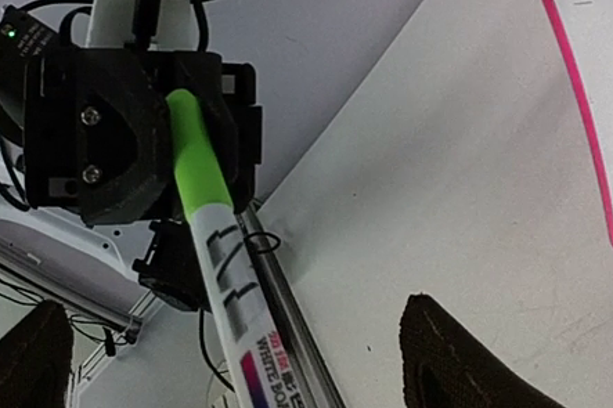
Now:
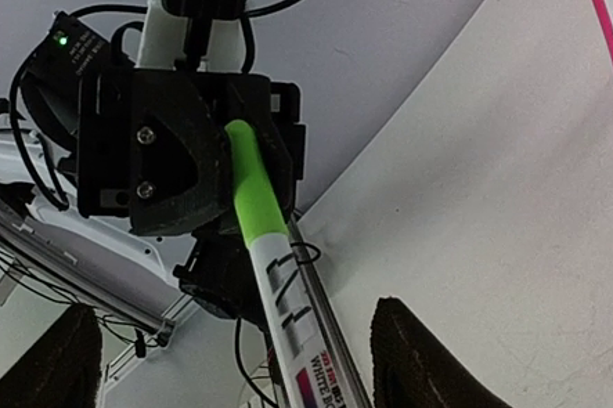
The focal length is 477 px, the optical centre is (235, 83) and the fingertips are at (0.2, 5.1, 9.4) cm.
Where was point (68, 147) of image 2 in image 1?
[19, 142]
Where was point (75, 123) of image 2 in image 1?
[22, 113]
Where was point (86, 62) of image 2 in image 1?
[34, 55]
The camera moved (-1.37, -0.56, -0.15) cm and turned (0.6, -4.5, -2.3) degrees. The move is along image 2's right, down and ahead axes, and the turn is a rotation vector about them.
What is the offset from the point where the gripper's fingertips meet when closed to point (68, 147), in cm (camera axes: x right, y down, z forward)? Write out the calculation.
Match in image 1: (19, 142)
Lens distortion: too large to triangulate
Depth by eye ≈ 28.1 cm
Right of the camera ≈ -10.3 cm
Down from the camera ≈ 3.9 cm
Offset = (right, down, depth) - fingertips = (-10.3, 3.9, 28.1) - (0.2, 5.1, 9.4) = (-10.5, -1.2, 18.7) cm
Between the fingers? no
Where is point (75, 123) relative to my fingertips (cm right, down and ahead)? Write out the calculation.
Match in image 1: (22, 113)
Lens distortion: too large to triangulate
Depth by eye ≈ 26.6 cm
Right of the camera ≈ -9.3 cm
Down from the camera ≈ 2.3 cm
Offset = (right, down, depth) - fingertips = (-9.3, 2.3, 26.6) - (0.2, 5.1, 9.4) = (-9.5, -2.8, 17.2) cm
Between the fingers? no
